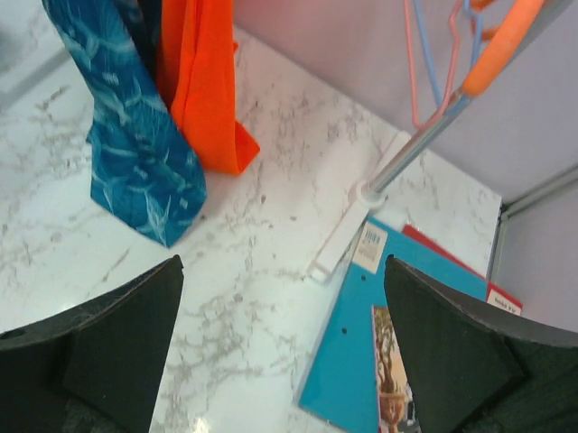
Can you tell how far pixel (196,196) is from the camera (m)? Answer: Looks like 0.481 m.
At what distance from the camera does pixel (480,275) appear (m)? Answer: It's roughly 0.609 m from the lens.
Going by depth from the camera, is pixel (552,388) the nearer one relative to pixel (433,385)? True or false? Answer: True
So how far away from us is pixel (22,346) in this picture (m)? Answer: Estimated at 0.060 m.
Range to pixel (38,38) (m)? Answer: That's 0.573 m.
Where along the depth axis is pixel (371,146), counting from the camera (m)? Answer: I'd estimate 0.684 m.
